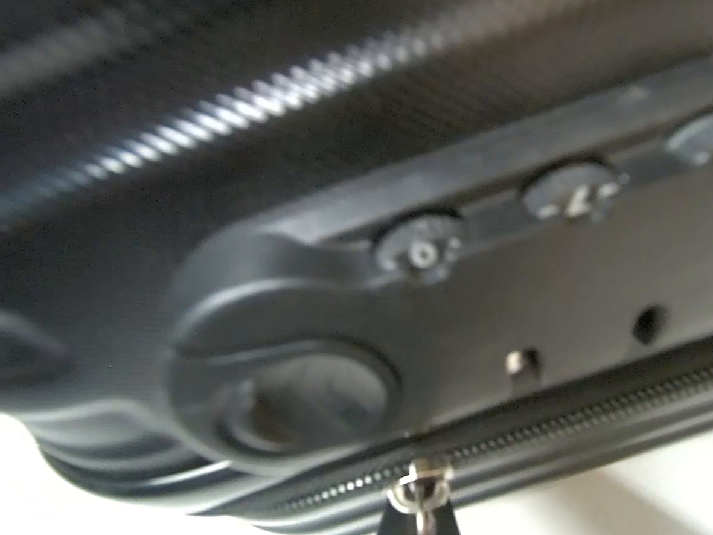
depth at pixel (590, 523) (mm): 145
distance from pixel (677, 512) to pixel (518, 531) (mm): 59
camera range to pixel (518, 531) (mm): 152
pixel (677, 512) range from camera (mm): 136
pixel (679, 497) depth value (mm): 139
